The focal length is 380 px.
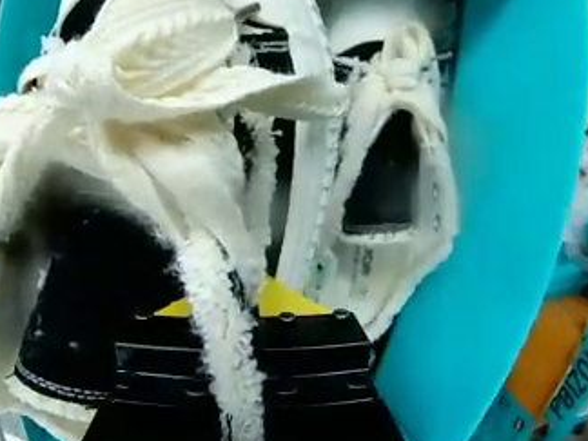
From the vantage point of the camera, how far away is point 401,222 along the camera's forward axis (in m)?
0.234

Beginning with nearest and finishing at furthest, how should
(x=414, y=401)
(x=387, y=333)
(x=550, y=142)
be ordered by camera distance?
(x=550, y=142)
(x=414, y=401)
(x=387, y=333)

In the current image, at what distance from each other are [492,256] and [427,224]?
4.9 cm

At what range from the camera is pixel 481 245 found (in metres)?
0.230

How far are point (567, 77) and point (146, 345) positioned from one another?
224 millimetres

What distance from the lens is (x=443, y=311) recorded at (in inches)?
10.24

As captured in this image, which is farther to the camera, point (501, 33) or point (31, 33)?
point (501, 33)

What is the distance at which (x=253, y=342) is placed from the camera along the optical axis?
0.271 ft

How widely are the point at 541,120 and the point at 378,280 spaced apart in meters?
0.163

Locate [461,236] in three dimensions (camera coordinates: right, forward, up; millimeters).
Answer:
(117, 250, -16)

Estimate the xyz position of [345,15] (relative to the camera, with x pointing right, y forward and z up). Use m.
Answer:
(0.037, 0.221, 0.130)

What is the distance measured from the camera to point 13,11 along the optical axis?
4.23 inches

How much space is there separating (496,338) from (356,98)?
0.565 feet

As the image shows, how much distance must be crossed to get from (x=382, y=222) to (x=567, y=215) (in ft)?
0.365

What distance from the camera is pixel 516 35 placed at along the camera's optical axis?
19.6 cm

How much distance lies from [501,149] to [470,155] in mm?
30

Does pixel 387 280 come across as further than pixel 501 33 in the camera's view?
Yes

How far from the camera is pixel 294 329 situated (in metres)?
0.091

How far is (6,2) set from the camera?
101 mm

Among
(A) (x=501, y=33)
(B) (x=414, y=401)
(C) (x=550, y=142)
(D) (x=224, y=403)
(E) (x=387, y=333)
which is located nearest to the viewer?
(D) (x=224, y=403)

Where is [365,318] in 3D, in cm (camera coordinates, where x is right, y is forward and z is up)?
(5.6, 28.8, -7.7)

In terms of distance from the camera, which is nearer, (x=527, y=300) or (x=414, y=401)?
(x=527, y=300)

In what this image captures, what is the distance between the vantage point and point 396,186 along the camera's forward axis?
0.775 feet
